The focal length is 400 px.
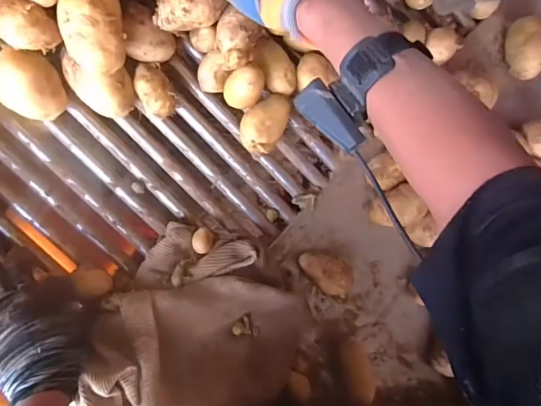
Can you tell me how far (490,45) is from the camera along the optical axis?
23.41 inches

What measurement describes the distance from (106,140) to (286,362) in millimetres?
354

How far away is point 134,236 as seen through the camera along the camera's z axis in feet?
1.612

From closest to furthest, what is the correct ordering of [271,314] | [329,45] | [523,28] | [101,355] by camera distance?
1. [329,45]
2. [101,355]
3. [271,314]
4. [523,28]

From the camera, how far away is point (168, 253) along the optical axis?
0.470 m

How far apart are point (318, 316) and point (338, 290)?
0.058 m

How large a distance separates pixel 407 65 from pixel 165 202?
0.317 metres

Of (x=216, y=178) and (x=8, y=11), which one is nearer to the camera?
(x=8, y=11)

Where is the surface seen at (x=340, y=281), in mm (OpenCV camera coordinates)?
(86, 98, 519)

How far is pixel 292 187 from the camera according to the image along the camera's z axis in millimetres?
536

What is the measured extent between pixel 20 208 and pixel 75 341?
0.561ft

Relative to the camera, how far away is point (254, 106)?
48.0cm

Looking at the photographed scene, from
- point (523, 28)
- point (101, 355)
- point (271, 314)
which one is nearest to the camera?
point (101, 355)

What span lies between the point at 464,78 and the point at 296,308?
1.185 ft

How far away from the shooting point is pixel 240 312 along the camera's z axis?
480mm

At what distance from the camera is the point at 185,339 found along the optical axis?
458mm

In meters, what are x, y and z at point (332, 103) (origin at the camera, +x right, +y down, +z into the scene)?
(0.053, -0.086, 0.349)

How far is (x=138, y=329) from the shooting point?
445 mm

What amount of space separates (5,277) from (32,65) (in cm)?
22.0

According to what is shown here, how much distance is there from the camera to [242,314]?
1.578 ft

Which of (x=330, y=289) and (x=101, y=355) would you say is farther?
(x=330, y=289)

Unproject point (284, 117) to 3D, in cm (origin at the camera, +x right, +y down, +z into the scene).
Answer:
(1.6, -10.3, 48.6)

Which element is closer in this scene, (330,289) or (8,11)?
(8,11)
